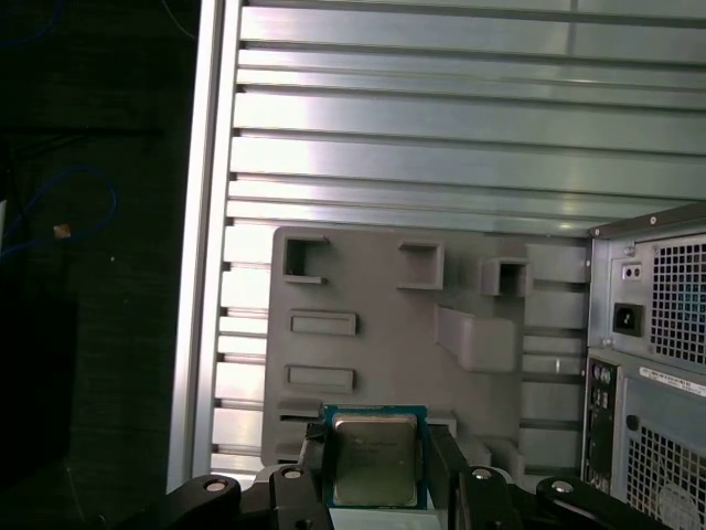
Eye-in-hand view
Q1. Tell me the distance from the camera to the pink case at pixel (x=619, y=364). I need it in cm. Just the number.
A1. not found

Q2. Estimate the camera's range to the computer case at pixel (x=651, y=364). I need it in cm. Just the number.
A2. 29.2

Q3. I need the actual distance from pixel (x=674, y=447) to pixel (x=329, y=166), not the on-screen one. I need it in cm. Just the number.
A3. 31.8

Q4. How far apart, point to point, are pixel (x=170, y=169) and pixel (x=60, y=32), in cm? Just the number.
A4. 54.4

